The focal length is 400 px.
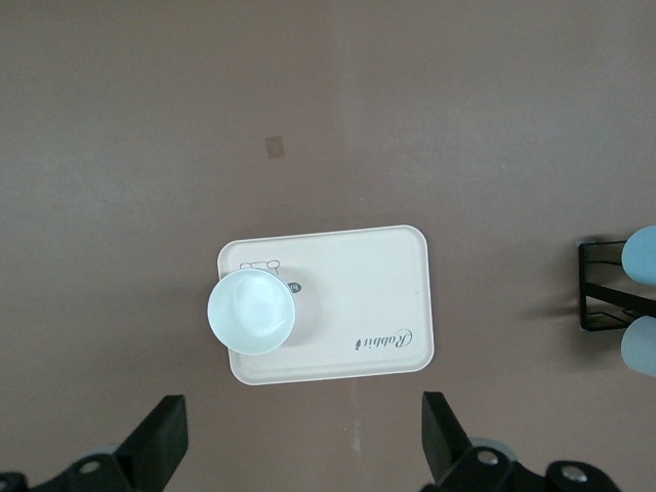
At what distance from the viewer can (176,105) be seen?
568 millimetres

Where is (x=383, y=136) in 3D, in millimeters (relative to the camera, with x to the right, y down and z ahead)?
(75, -163, 568)

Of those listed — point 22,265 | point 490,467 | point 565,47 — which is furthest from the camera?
point 22,265

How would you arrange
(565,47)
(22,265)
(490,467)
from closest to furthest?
(490,467) < (565,47) < (22,265)

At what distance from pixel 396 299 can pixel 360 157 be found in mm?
215

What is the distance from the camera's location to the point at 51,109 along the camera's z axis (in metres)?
0.571

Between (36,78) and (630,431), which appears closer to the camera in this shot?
(36,78)

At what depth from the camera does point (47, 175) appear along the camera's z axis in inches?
22.86

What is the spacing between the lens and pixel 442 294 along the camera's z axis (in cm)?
58.9

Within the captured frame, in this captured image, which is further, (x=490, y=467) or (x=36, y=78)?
(x=36, y=78)

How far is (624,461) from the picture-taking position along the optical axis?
60.9cm

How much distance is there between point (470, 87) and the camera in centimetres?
55.9

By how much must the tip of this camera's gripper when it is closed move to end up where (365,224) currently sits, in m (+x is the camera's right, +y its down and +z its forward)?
(0.060, -0.099, 0.417)

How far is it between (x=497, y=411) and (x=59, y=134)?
0.773 m

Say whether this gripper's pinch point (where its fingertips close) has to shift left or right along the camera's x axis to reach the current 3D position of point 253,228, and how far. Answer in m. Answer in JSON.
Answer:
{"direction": "left", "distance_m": 0.103}

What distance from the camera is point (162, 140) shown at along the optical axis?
57.3 centimetres

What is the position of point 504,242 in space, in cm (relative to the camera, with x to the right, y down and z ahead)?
(25.4, -1.2, 58.1)

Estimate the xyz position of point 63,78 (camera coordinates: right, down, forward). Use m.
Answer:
(-0.386, -0.248, 0.566)

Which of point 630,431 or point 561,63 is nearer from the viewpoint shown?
point 561,63

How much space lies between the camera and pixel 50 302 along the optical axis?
59.9cm

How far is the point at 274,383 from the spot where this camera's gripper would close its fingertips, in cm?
47.1

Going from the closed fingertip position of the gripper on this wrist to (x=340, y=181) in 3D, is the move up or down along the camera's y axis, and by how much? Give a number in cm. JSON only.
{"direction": "up", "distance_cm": 16.1}

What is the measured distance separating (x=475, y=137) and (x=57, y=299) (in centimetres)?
66.6

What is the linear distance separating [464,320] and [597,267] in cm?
20.7

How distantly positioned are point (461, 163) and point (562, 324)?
11.22 inches

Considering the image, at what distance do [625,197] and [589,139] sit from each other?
0.100 metres

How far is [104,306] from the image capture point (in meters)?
0.599
